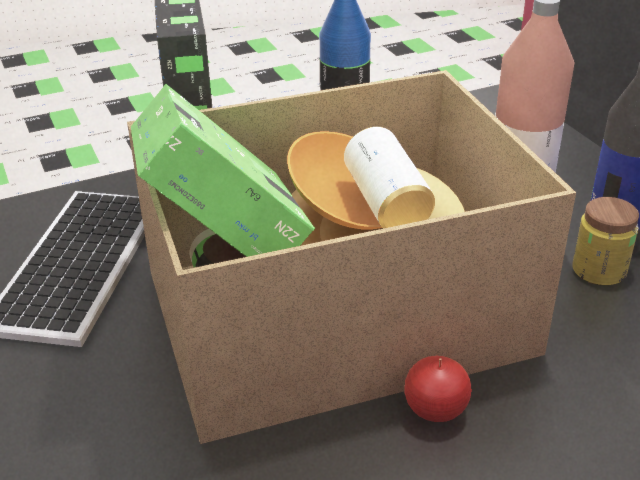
How far back from the lens is the spot at (76,178)? Report lengths in cm. Just the number.
254
How far back from the lens is the keyboard at (72,270)? Report lengths in cm. Just the number.
110
How far back from the lens is the jar at (605,241)? Report lengths in cm. Just the number.
105
How far back from the lens is the box at (215,177)? Report lengths in cm. Just the number.
81
How far back from the lens is the spot at (223,3)? Report lengths in cm. Just the number.
338
